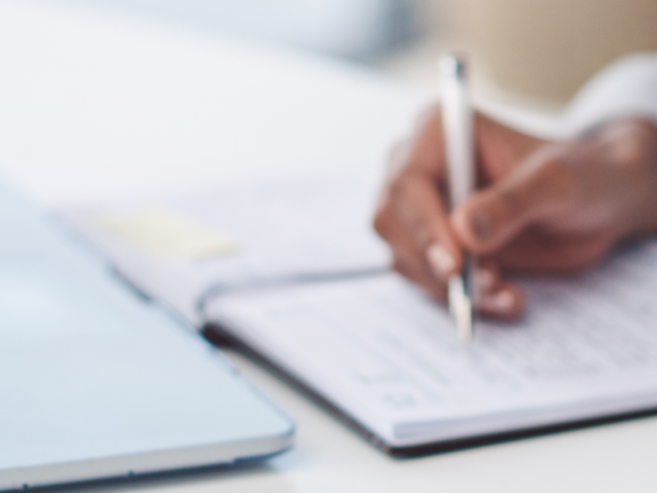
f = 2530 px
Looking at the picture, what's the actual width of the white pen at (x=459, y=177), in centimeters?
My estimate is 1.0 cm.
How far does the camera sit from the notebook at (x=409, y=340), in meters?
I'd say 0.938 m.
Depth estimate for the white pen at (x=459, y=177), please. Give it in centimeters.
That's 97.9 cm.
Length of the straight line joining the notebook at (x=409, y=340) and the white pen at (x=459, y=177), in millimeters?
Best guess: 78 mm.
